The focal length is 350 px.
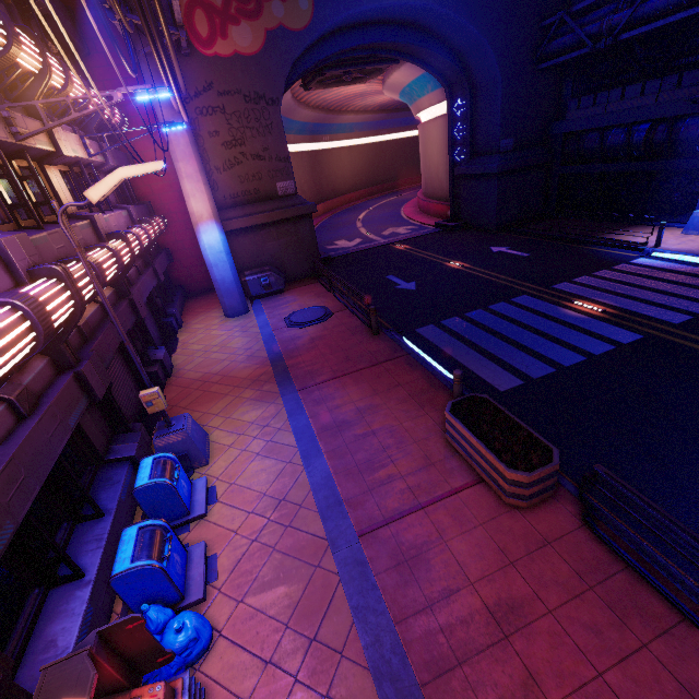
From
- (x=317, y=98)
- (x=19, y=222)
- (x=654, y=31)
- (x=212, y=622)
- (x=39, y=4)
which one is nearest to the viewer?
(x=212, y=622)

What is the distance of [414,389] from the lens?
371 inches

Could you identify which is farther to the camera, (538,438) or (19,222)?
(19,222)

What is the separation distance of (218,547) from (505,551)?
483 cm

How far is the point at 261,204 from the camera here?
1859cm

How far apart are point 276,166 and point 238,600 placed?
18.7m

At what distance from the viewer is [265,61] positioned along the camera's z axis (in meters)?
16.4

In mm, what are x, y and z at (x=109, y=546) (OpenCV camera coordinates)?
(-4137, 3402, 6031)

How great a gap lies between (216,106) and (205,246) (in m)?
7.05

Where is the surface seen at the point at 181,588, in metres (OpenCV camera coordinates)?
(-2.63, 3.74, 5.48)

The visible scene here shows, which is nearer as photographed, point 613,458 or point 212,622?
point 212,622

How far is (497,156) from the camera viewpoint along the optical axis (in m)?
22.1

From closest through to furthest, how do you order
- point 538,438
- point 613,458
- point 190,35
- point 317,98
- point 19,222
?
1. point 538,438
2. point 613,458
3. point 19,222
4. point 190,35
5. point 317,98

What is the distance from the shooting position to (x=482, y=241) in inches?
869

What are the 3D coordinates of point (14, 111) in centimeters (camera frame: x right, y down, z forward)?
(-719, -511, 751)

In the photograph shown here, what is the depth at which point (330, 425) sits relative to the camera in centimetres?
868

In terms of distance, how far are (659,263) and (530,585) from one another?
15760mm

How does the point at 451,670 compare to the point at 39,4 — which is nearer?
the point at 451,670

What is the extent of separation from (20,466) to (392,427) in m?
6.49

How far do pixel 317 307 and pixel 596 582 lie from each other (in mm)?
13001

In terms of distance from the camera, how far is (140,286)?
12570mm

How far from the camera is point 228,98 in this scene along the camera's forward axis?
16453 millimetres

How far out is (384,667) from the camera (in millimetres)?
4398
